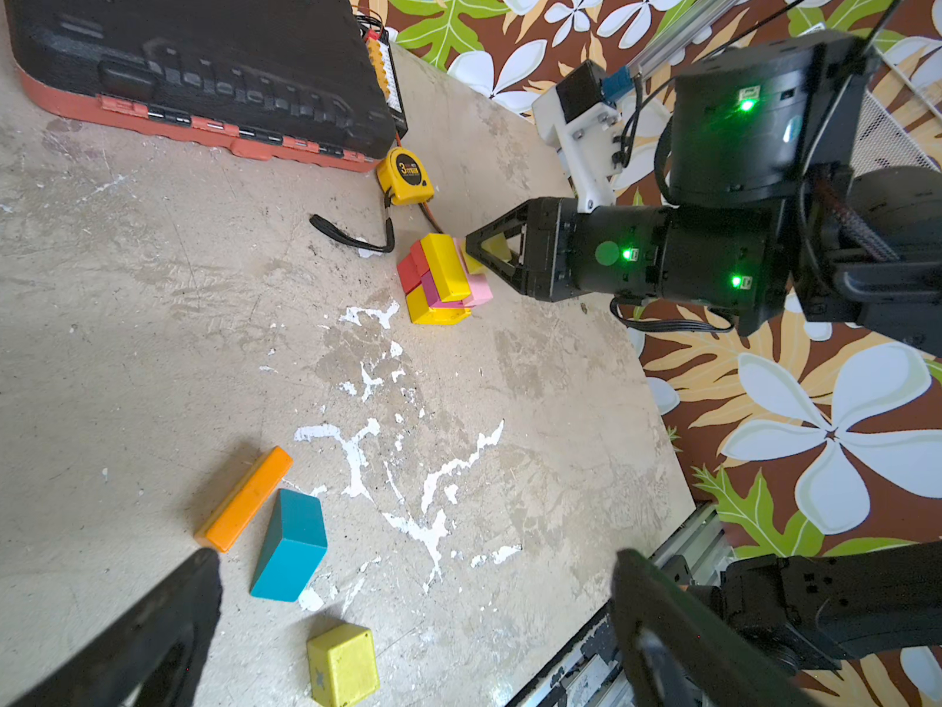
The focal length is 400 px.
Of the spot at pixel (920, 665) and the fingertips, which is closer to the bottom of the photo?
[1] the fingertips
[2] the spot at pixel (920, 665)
[2]
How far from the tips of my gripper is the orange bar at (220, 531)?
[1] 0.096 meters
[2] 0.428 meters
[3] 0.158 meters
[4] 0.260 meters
[3]
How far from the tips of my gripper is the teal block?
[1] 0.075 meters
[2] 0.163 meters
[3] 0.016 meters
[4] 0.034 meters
[2]
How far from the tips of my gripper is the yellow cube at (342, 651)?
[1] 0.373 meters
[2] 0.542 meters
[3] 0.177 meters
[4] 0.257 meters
[3]
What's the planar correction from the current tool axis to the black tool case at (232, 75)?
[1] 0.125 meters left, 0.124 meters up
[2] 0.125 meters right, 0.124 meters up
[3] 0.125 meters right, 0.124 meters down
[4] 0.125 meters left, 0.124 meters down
[1]
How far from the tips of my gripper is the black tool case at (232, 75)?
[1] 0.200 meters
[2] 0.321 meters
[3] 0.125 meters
[2]
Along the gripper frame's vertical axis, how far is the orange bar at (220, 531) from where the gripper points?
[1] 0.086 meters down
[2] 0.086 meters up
[1]
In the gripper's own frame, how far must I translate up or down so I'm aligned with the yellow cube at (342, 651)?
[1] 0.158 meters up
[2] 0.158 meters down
[2]
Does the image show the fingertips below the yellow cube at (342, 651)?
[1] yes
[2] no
[2]
